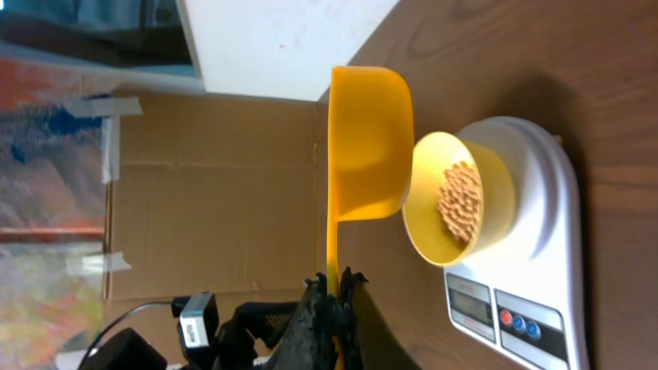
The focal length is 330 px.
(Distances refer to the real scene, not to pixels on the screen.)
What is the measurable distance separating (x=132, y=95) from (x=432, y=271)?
3.145 feet

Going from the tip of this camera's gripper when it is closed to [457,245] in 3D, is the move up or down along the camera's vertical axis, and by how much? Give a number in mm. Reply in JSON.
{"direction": "down", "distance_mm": 25}

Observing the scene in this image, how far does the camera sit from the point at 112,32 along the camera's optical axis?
2.637 feet

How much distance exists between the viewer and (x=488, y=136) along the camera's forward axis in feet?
0.972

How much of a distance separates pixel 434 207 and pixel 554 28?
0.624 ft

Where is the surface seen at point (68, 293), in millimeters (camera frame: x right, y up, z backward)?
(-705, -302, -904)

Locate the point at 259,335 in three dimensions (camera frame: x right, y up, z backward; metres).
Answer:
(-0.083, -0.191, -0.416)

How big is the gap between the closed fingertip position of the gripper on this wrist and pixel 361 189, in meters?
0.037

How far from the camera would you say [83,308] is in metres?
0.911

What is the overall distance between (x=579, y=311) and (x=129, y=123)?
3.536 feet

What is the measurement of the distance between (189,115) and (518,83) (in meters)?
0.917

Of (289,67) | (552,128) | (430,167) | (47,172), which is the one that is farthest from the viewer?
(47,172)

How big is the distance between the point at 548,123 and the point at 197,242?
0.935 meters

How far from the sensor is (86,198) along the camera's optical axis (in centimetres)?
92.5

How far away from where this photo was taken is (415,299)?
0.485 metres

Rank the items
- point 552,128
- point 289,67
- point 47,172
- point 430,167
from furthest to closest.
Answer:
point 47,172 > point 289,67 > point 430,167 > point 552,128

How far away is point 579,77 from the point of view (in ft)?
0.850

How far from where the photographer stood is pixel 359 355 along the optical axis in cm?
6.0

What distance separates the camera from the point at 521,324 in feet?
0.932

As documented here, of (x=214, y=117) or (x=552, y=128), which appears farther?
(x=214, y=117)

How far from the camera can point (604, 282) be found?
0.783 ft

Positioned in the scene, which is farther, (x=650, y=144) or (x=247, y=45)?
(x=247, y=45)

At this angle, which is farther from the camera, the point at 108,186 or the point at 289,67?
the point at 108,186

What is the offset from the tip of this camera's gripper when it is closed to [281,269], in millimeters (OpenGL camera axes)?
(-140, -238, -954)

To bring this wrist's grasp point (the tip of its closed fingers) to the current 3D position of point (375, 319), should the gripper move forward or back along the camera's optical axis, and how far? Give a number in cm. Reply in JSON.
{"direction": "back", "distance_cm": 2.6}

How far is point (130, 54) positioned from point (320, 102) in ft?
1.818

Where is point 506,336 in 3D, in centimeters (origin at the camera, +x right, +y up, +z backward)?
(16.5, -14.0, -30.2)
